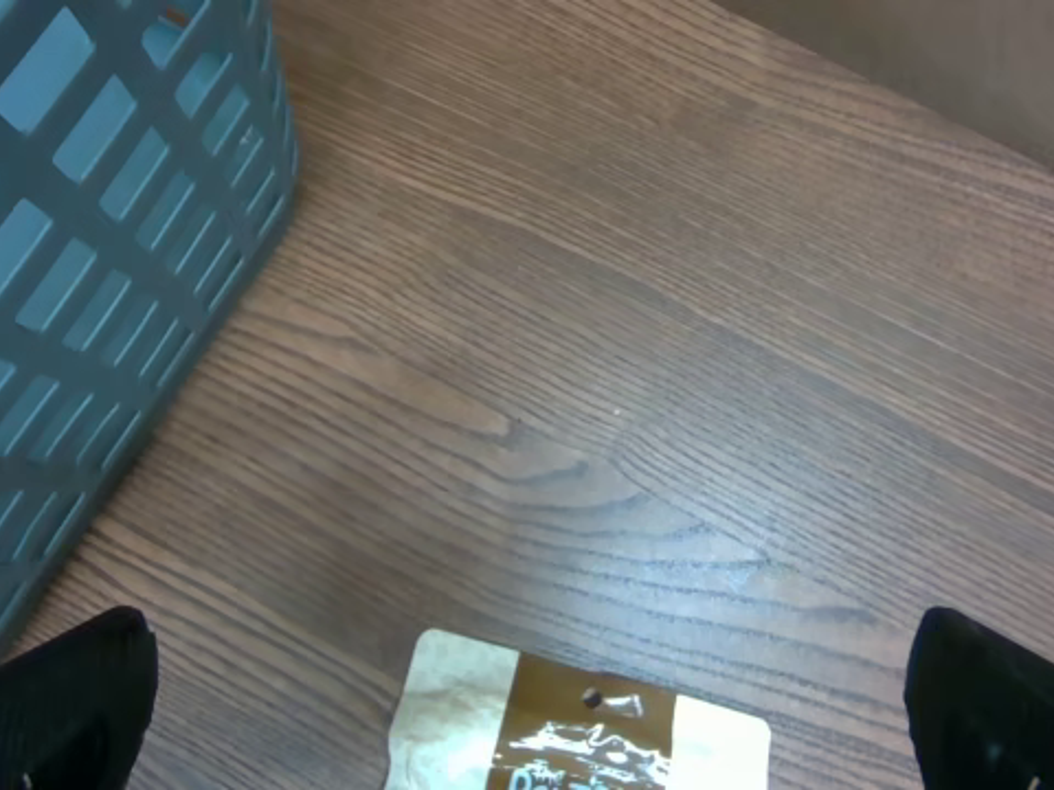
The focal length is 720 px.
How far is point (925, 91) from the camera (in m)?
0.371
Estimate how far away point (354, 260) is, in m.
0.341
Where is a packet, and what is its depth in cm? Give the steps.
Position in the image: (514, 723)
Endpoints: (398, 709), (730, 709)
Size in the image = 730 - 398 = 332 px
Real size ~ 14.1 cm
Depth = focal length * real size / size in the image = 720 * 14.1 / 332 = 30.6 cm
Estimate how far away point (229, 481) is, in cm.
31.7
